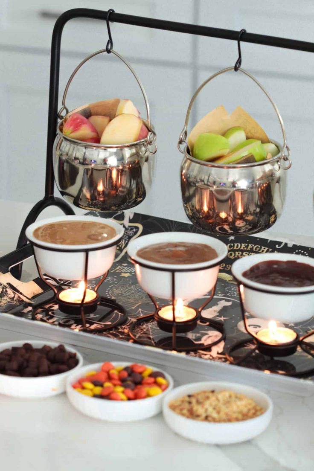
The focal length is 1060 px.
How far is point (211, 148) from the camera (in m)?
1.086
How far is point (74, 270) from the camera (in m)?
1.089
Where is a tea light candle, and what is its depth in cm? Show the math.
Pixel: (276, 334)
Opposite edges: (256, 334), (296, 335)
Size in pixels = √((296 − 256)² + (335 − 334)²) = 40 px
True size ≈ 3.9 cm
Distance = focal length × true size / size in pixels = 1060 × 3.9 / 40 = 103.3 cm
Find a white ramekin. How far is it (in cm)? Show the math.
Pixel: (215, 427)
Opposite edges: (163, 415), (271, 417)
Size in pixels = √((271 − 163)² + (417 − 415)²) = 108 px
True size ≈ 9.3 cm
Distance = focal length × true size / size in pixels = 1060 × 9.3 / 108 = 91.3 cm
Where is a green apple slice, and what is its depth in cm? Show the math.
Pixel: (244, 152)
Opposite edges: (214, 161), (263, 147)
Size in pixels = √((263 − 214)² + (161 − 147)²) = 51 px
True size ≈ 5.2 cm
Distance = focal length × true size / size in pixels = 1060 × 5.2 / 51 = 108.1 cm
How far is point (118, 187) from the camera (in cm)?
116.4
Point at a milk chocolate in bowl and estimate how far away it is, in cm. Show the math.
Pixel: (74, 232)
Opposite edges: (33, 232), (116, 232)
Size in pixels = 116 − 33 = 83 px
True size ≈ 8.8 cm
Distance = focal length × true size / size in pixels = 1060 × 8.8 / 83 = 112.4 cm
